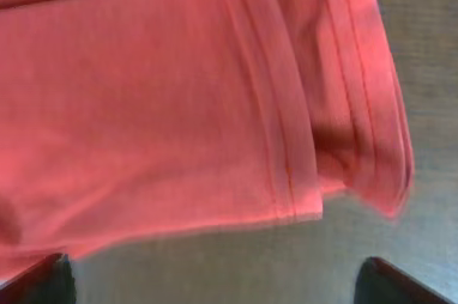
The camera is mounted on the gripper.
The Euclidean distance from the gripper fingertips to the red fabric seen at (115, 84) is 80 mm.
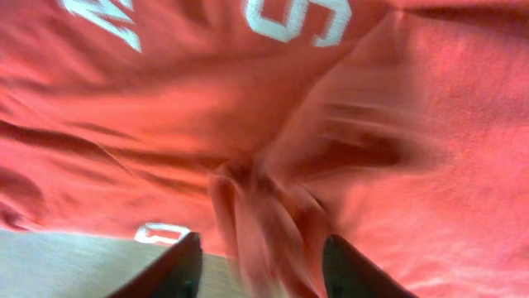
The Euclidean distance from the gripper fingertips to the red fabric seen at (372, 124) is 97 mm.
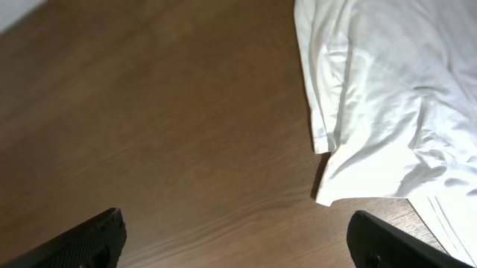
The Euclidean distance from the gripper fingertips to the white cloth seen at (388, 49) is 301 mm.
